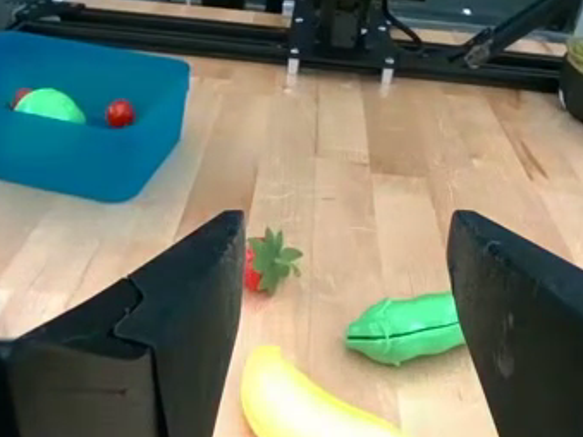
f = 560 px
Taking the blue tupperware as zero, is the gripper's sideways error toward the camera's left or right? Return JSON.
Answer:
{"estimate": "right"}
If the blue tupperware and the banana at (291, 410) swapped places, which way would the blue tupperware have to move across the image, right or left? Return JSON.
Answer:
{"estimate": "right"}
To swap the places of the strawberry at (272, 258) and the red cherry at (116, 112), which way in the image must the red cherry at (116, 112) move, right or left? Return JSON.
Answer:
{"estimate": "right"}
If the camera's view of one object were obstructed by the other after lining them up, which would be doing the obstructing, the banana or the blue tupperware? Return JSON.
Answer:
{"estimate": "the banana"}
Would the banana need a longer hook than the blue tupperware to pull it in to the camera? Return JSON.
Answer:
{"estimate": "no"}
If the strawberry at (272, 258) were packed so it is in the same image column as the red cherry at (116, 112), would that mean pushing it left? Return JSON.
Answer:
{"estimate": "yes"}
